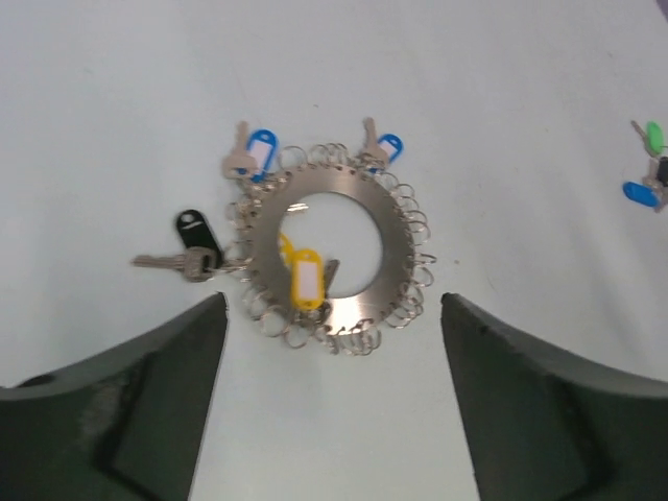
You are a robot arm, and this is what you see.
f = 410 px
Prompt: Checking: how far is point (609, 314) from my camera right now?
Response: 395 mm

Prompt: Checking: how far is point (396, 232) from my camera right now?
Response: 342 mm

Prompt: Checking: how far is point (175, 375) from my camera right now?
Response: 103 mm

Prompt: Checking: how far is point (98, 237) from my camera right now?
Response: 268 mm

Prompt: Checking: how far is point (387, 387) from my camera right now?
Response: 301 mm

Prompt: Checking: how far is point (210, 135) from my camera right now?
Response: 316 mm

